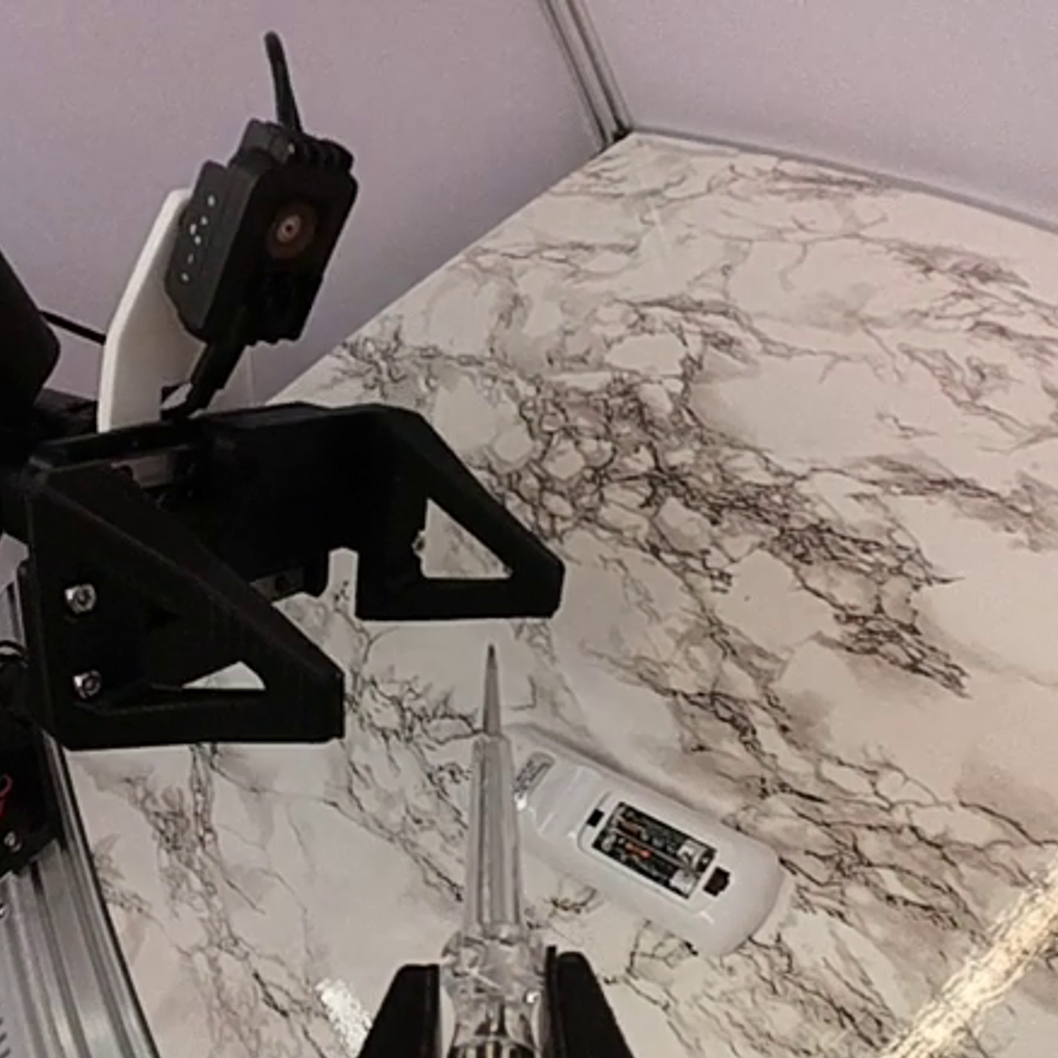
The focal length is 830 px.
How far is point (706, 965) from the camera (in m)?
0.278
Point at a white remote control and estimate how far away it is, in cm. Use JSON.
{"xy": [677, 868], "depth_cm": 28.7}
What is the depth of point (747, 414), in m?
0.436
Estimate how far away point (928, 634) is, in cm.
31.7
